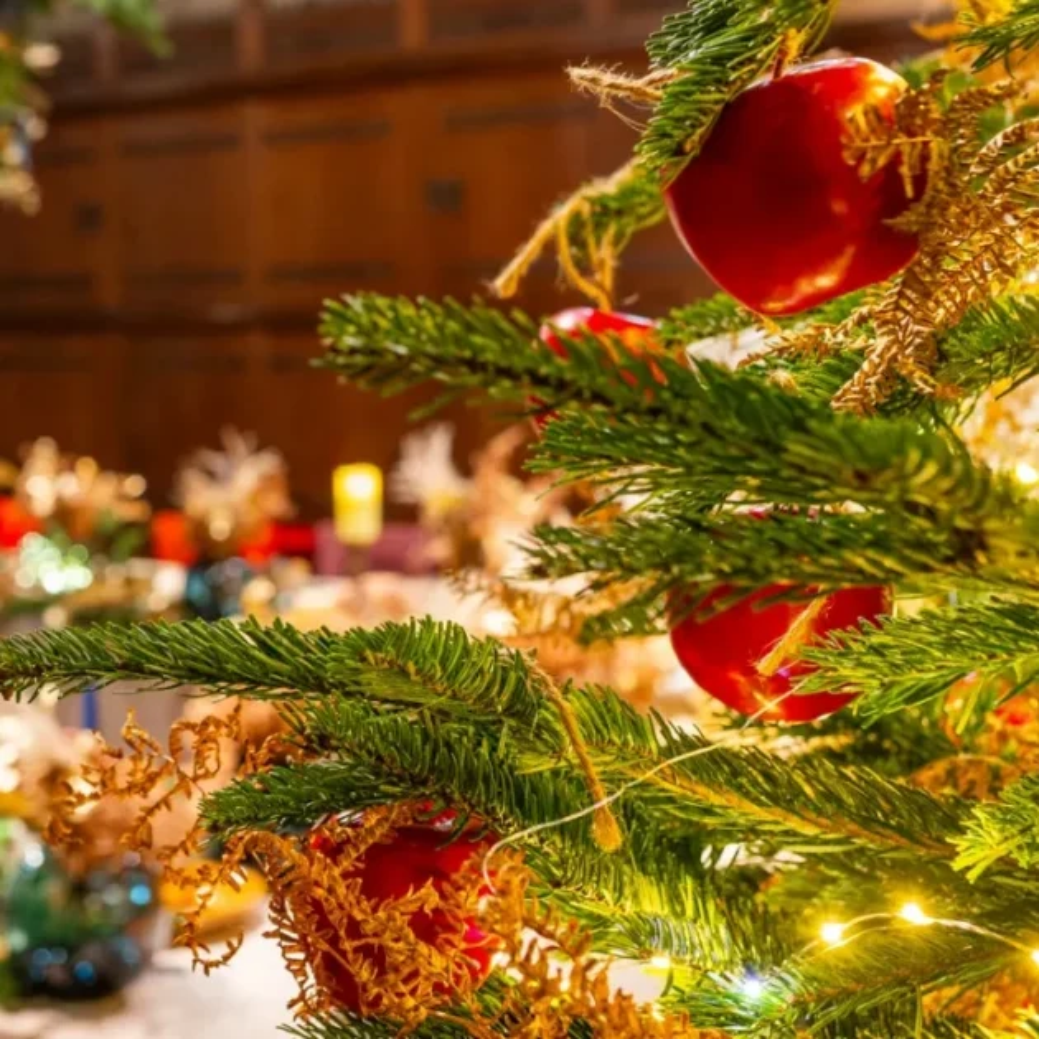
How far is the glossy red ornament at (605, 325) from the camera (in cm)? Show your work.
Edge pixels: (539, 332), (656, 328)
Physical size ≈ 4.9 cm
Size in pixels = √((656 − 539)² + (332 − 328)²) = 117 px
Focal length ≈ 1260 px
Depth = focal length × physical size / size in pixels = 1260 × 4.9 / 117 = 52.8 cm
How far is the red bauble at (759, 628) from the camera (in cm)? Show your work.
Edge pixels: (676, 622), (875, 621)
Physical size ≈ 6.7 cm
Size in pixels = √((875 − 676)² + (622 − 621)²) = 199 px
Depth = focal length × physical size / size in pixels = 1260 × 6.7 / 199 = 42.4 cm
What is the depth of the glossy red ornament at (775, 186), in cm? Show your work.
Edge pixels: (795, 68), (793, 314)
Physical size ≈ 6.8 cm
Size in pixels = √((795 − 793)² + (314 − 68)²) = 246 px
Depth = focal length × physical size / size in pixels = 1260 × 6.8 / 246 = 34.8 cm
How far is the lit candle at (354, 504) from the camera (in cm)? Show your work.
Edge pixels: (357, 462), (357, 546)
Physical size ≈ 22.5 cm
Size in pixels = 546 − 462 = 84 px
Depth = focal length × physical size / size in pixels = 1260 × 22.5 / 84 = 337.5 cm
